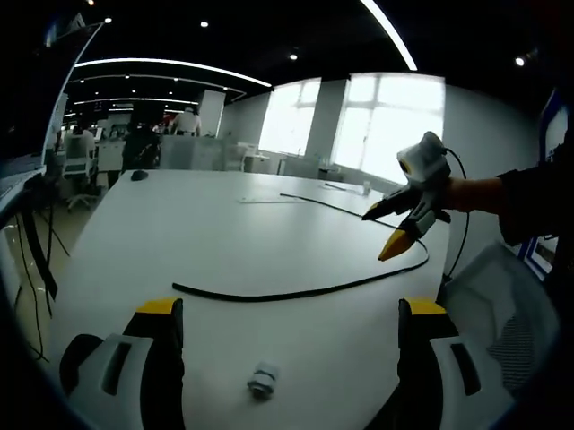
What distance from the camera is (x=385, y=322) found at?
215 millimetres

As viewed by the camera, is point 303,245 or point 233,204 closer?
point 303,245

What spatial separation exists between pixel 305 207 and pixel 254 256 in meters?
0.41

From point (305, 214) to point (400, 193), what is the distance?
14.74 inches

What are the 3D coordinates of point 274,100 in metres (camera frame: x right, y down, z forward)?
(-0.399, -2.986, 4.207)

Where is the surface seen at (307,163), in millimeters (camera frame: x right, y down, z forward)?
(298, -952, 3273)

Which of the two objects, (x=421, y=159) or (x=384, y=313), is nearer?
(x=421, y=159)

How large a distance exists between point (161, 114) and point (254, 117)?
265.9 cm

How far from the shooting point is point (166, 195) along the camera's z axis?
516 mm

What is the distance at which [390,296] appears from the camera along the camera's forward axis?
0.28 m

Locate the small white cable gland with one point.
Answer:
(261,380)

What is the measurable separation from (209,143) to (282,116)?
3508mm

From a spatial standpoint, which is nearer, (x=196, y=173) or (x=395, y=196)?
(x=395, y=196)

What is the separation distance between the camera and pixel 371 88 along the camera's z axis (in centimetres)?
237.0

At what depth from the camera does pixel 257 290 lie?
0.24 m

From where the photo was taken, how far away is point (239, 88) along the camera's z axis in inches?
186.41

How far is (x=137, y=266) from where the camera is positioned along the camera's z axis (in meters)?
0.21

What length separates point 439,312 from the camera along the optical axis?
68 millimetres
